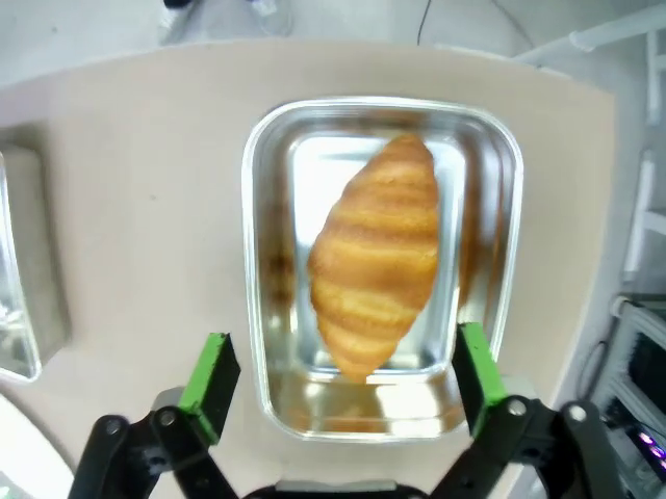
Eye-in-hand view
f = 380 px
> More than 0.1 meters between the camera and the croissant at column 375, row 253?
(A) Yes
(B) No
A
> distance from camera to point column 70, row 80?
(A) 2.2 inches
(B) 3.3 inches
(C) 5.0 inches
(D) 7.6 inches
D
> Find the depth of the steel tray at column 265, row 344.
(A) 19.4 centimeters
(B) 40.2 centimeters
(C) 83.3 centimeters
A
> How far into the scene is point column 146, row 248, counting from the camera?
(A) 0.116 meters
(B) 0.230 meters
B
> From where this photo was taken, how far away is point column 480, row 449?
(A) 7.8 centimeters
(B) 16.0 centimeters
A
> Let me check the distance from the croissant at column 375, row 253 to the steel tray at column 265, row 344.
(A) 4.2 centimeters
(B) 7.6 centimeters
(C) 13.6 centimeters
B
